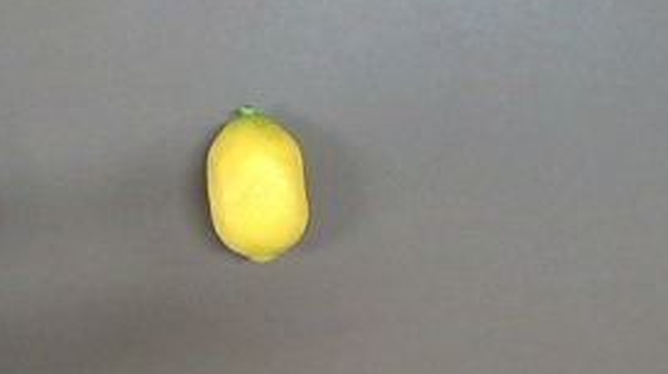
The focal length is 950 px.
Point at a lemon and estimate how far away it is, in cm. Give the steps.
Position in the image: (255, 177)
Edges: (249, 108), (263, 261)
Apparent span = √((263 - 249)² + (261 - 108)²) = 154 px
Actual span ≈ 9.3 cm
Depth = focal length · actual span / apparent span = 950 · 9.3 / 154 = 57.4 cm
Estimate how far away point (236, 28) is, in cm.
60.6
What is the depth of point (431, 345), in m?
0.62
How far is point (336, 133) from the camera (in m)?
0.61
